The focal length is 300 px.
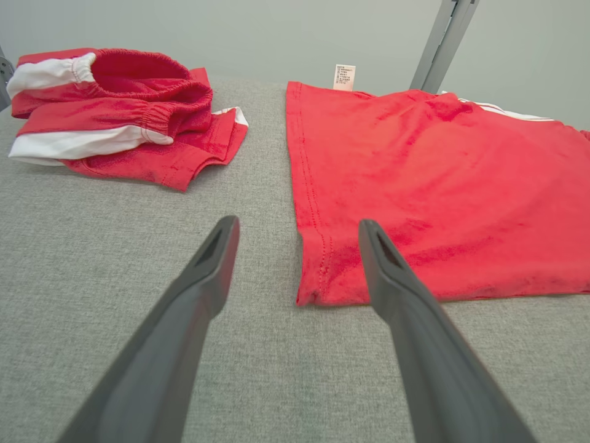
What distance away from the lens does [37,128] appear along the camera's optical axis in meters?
0.207

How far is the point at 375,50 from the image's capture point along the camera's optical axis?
64.3 cm

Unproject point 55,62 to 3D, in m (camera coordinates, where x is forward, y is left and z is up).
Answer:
(0.206, 0.177, 0.117)

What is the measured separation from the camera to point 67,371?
142mm

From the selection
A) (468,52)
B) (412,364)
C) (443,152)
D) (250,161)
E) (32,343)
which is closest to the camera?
(412,364)

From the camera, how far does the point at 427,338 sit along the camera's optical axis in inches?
2.58

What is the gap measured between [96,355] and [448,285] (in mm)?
203

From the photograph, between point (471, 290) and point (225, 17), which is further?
point (225, 17)

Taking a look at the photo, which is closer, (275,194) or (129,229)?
(129,229)

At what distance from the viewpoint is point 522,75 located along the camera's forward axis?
68.0cm

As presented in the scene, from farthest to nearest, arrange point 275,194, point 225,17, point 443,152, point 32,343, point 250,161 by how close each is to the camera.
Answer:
point 225,17 > point 443,152 > point 250,161 > point 275,194 > point 32,343

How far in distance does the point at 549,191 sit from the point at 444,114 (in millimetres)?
144

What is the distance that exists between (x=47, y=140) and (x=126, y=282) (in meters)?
0.128

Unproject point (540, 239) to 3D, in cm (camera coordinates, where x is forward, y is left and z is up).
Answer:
(23.4, -19.3, -1.4)

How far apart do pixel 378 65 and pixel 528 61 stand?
0.344 meters

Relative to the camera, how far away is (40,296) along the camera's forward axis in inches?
6.36

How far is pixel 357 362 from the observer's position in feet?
0.539

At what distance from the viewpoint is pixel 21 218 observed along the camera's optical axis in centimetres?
19.2

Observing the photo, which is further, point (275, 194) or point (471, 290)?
point (275, 194)

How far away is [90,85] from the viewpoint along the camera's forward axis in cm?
20.5

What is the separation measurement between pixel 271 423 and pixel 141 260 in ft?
0.386

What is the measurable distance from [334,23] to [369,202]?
54.3 cm

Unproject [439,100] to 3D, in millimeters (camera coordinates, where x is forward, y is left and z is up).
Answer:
(361, -176, 148)
